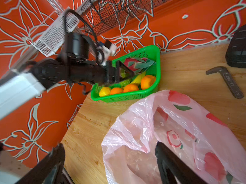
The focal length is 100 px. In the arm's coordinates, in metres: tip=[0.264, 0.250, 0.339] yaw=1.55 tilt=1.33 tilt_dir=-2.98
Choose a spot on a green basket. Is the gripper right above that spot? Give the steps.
Green basket: at (126, 96)
Going straight down, the gripper lands at: (179, 183)
Offset right in the picture ≈ -0.082 m
Offset up in the picture ≈ 0.282 m
Picture right, in the arm's axes = (cos(yaw), sin(yaw)) = (cos(1.55), sin(1.55)) = (0.021, 1.000)
Picture up, in the arm's axes = (-sin(yaw), cos(yaw)) = (-1.000, 0.021)
Move = offset right × picture right + offset up × picture up = -0.082 × (0.021, 1.000) + 0.282 × (-1.000, 0.021) = (-0.284, -0.076) m
New position = tip + move = (0.264, 0.250) + (-0.284, -0.076) = (-0.020, 0.174) m
Distance to move = √((-0.284)² + (-0.076)²) = 0.294 m
Lined up (within 0.02 m)? 0.294 ≥ 0.02, so no
